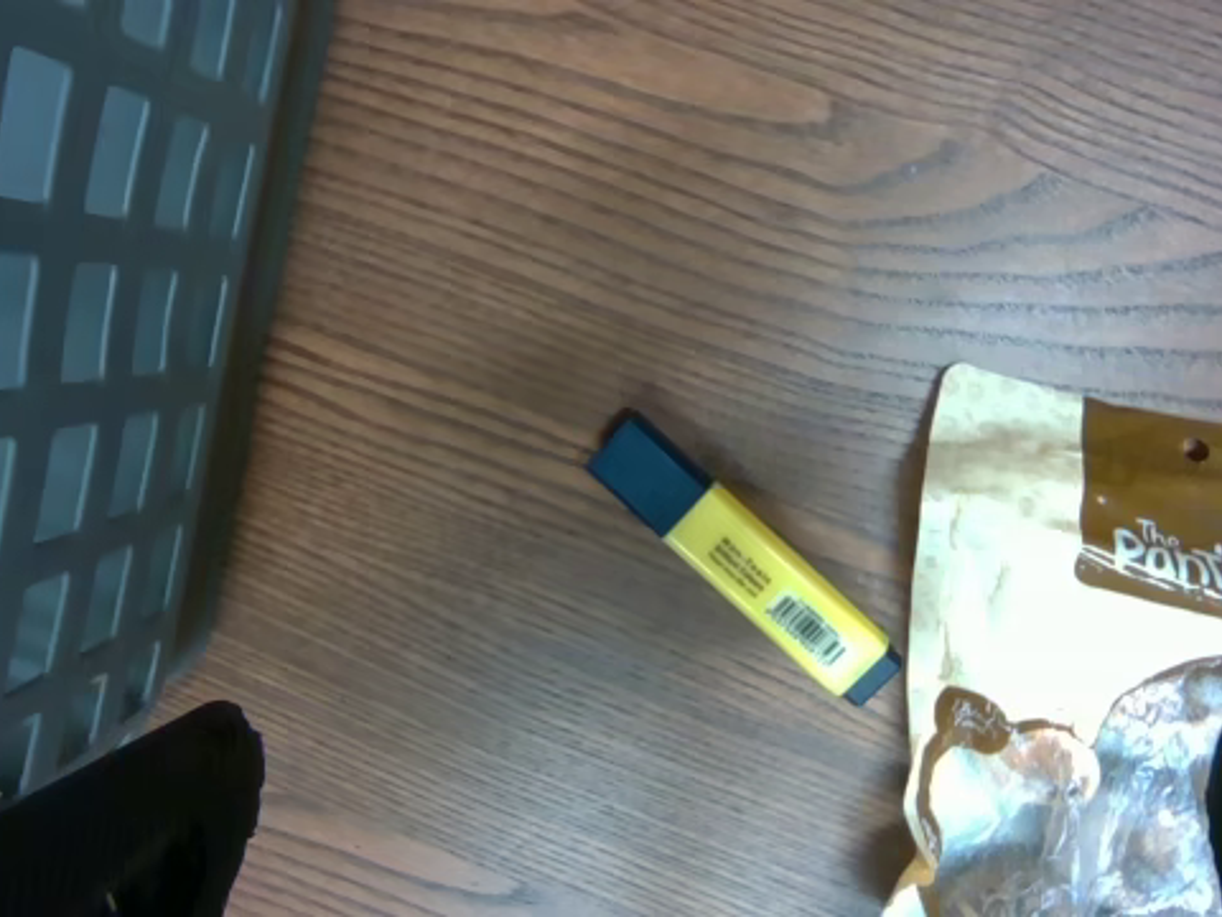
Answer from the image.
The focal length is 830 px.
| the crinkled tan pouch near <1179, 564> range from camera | 23 cm. |
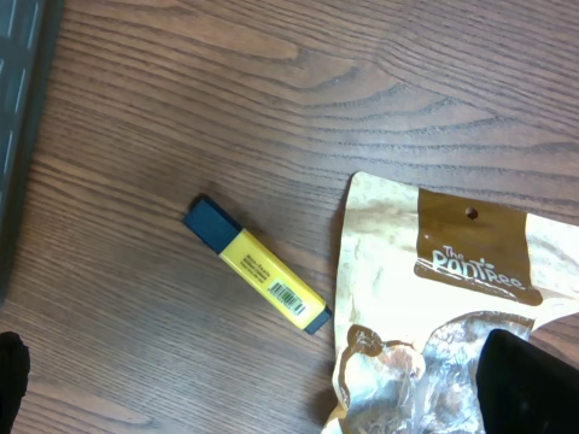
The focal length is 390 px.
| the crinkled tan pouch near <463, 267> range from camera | 23 cm. |
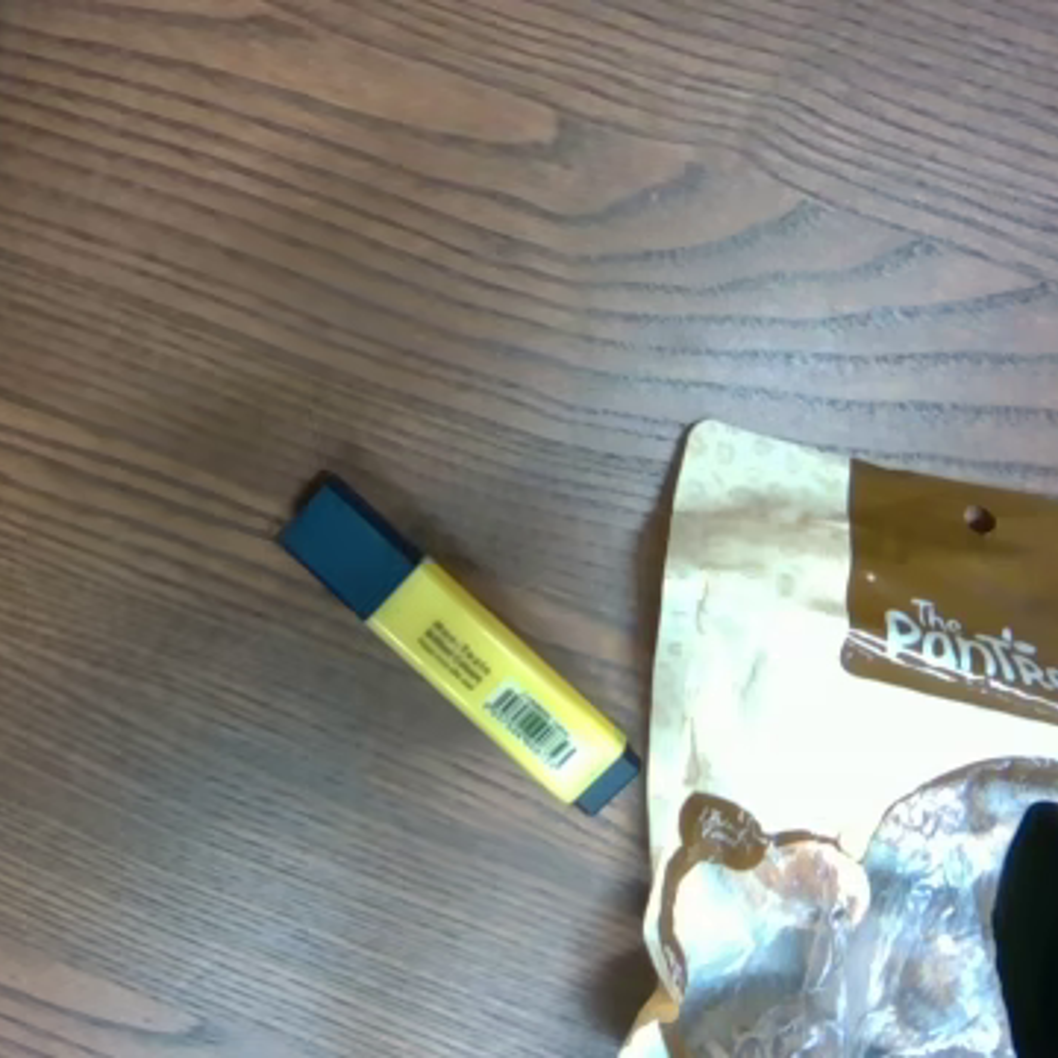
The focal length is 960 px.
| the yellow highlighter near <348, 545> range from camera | 25 cm. |
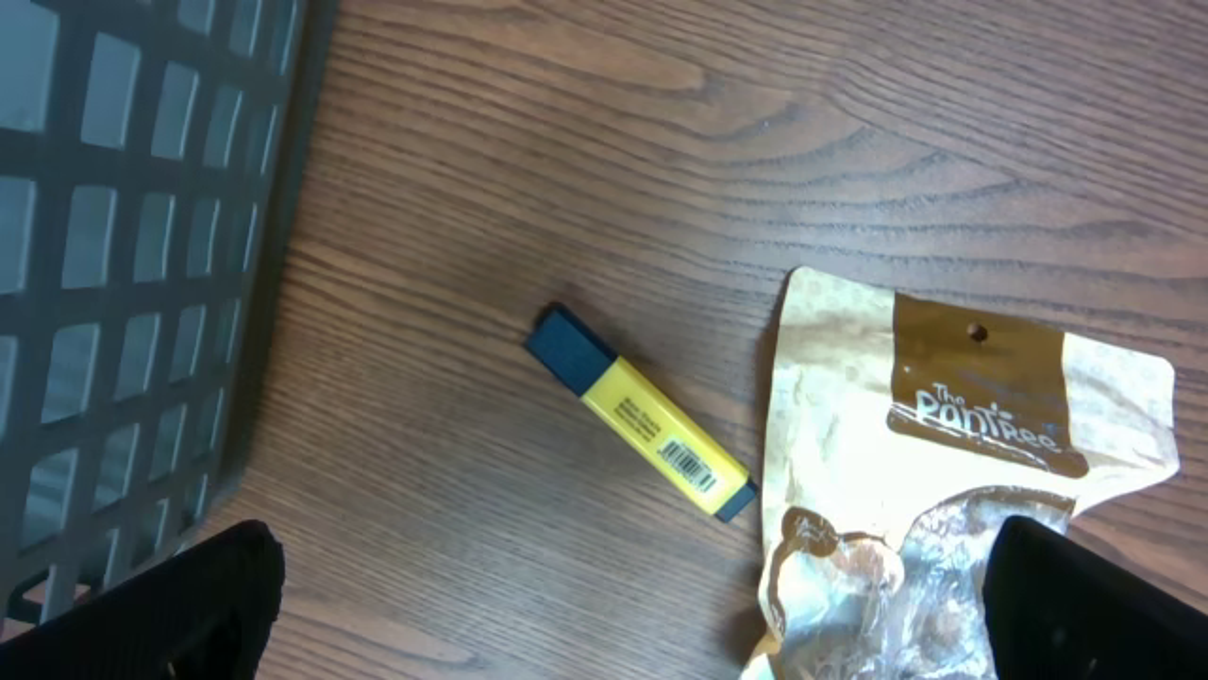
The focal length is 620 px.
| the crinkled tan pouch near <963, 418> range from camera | 22 cm. |
